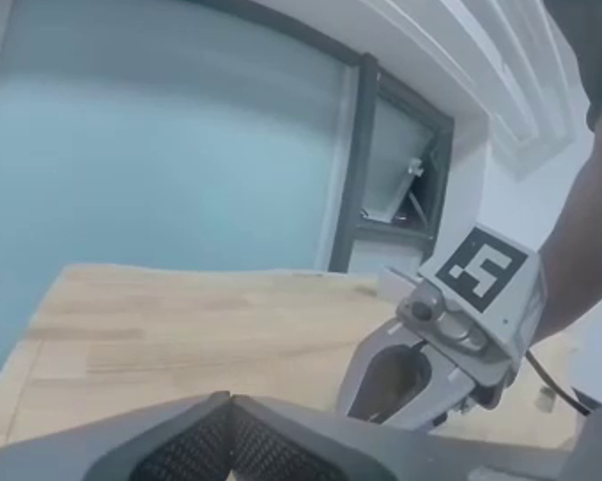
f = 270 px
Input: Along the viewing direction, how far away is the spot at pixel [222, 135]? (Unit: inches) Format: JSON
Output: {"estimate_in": 41.3}
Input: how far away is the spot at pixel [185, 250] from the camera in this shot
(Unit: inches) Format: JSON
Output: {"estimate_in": 40.9}
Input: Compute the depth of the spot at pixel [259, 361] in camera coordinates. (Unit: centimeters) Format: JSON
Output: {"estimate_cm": 32.1}
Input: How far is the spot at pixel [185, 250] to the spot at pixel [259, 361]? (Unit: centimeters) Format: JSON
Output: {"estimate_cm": 84.5}
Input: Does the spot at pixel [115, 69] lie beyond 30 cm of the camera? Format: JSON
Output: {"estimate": true}
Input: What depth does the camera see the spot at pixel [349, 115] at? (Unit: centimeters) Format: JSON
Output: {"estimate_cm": 140.3}
